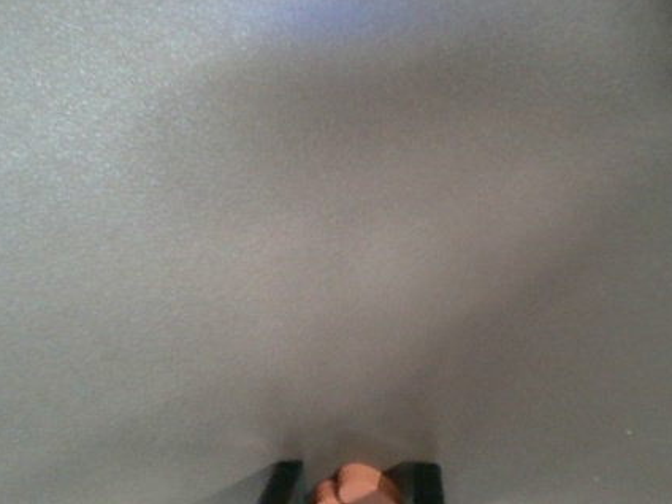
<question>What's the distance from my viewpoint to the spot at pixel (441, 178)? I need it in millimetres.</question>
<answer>135mm from the camera.</answer>
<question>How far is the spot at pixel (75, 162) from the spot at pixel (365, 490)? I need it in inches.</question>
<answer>About 3.9in.</answer>
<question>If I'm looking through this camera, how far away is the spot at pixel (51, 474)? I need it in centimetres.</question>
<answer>I'd estimate 15.9cm.</answer>
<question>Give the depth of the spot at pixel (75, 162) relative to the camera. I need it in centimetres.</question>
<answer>That's 13.8cm.</answer>
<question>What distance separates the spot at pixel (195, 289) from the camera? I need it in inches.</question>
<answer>The camera is 5.7in from the spot at pixel (195, 289).</answer>
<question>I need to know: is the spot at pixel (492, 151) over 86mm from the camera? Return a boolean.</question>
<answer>true</answer>
